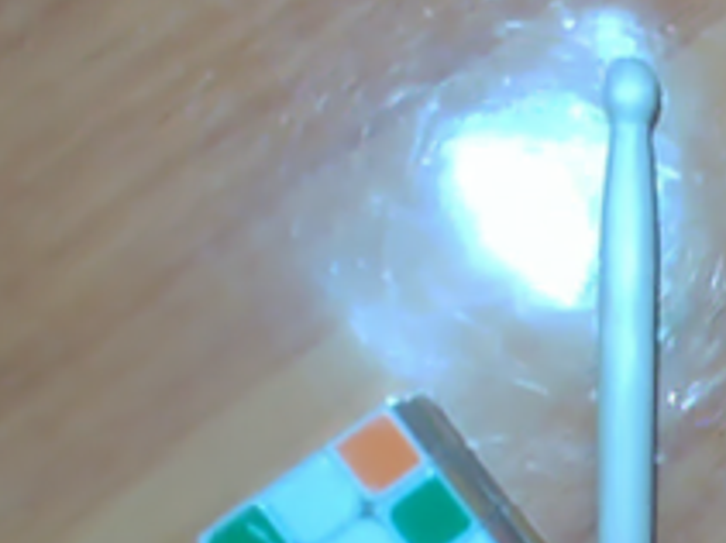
- lens-to-point at [342, 197] distance: 420 millimetres
- the point at [246, 321] distance from viewpoint: 423 millimetres
- the point at [190, 73] z-depth: 430 millimetres
- distance from the point at [462, 407] to the point at [25, 73]: 142 millimetres
- estimated depth of the point at [545, 331]: 408 millimetres
- depth reading for the point at [462, 407]: 411 millimetres
- the point at [25, 73] camera distance: 438 millimetres
- 3D distance between the point at [645, 12] and the point at [545, 331]: 87 millimetres
